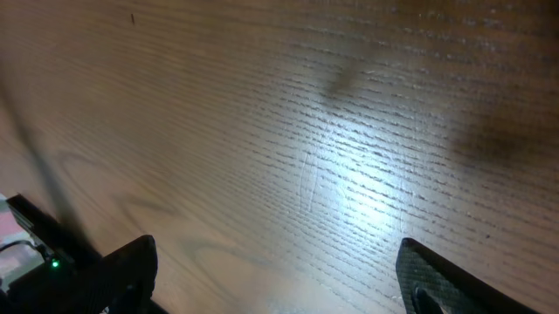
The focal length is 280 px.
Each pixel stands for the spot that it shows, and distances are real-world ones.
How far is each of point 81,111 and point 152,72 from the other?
122 millimetres

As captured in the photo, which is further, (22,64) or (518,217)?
(22,64)

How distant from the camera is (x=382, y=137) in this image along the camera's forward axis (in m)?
0.119

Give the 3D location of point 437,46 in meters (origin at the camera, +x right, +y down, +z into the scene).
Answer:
(0.055, -0.037, 0.096)

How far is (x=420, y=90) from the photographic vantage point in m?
0.104

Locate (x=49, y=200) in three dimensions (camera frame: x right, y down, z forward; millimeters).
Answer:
(-347, 68, 428)

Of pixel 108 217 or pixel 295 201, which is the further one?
pixel 108 217

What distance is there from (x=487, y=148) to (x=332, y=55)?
0.220ft

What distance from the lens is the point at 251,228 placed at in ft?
0.630

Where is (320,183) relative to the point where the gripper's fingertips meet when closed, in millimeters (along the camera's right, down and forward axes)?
(22, -21, 51)

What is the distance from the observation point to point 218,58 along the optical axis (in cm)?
14.7

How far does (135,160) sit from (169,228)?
67 millimetres

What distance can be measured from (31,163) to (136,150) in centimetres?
29.3

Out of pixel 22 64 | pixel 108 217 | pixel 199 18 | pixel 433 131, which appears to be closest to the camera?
pixel 433 131

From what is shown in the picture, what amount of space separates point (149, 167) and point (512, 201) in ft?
0.750

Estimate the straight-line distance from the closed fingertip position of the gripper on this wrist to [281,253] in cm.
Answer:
9.6

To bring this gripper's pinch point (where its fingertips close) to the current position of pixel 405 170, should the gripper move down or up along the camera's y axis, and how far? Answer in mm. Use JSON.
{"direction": "up", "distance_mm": 29}

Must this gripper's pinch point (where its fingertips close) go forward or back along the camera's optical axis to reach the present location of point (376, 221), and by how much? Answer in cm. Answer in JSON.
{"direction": "forward", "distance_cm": 4.3}

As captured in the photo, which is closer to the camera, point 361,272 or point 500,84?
point 500,84

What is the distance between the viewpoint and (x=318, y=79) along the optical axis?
12.3 cm

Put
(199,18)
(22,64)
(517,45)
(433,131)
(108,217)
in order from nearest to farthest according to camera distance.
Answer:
(517,45), (433,131), (199,18), (22,64), (108,217)

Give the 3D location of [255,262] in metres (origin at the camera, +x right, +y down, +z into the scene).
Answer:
(-0.016, 0.079, 0.207)

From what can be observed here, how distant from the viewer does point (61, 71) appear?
0.241 m

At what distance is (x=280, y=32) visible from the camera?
0.405 feet

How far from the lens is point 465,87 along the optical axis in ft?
0.316

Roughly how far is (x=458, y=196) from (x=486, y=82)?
4.5 cm

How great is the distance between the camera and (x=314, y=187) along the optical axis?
0.149m
